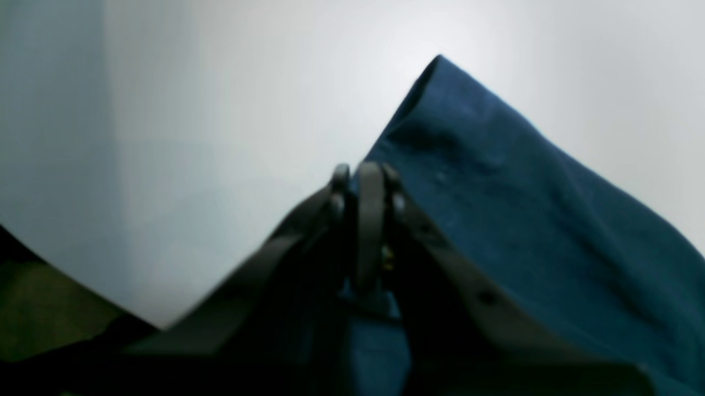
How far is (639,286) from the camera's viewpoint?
156 millimetres

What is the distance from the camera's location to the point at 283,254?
7.5cm

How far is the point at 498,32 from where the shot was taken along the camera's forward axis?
0.533ft

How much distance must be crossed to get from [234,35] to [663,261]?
0.866 feet

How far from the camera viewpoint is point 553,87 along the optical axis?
0.535 feet

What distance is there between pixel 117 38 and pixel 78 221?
0.318ft

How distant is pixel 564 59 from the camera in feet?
0.54

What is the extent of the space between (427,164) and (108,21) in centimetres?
18.1

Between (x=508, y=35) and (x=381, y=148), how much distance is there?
0.10 meters

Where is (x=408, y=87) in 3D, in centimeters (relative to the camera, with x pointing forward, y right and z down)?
(16.0, 2.7, -6.1)

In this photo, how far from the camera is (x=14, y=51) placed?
0.15 m

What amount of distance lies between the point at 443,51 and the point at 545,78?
2.29 inches

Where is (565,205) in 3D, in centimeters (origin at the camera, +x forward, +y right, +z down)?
(15.1, 10.5, 0.2)

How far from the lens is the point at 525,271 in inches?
6.08

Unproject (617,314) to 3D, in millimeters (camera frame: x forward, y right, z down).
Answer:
(156, 137, 60)

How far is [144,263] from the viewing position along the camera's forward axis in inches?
5.99

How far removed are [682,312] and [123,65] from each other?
1.075ft

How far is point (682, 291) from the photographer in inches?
6.41
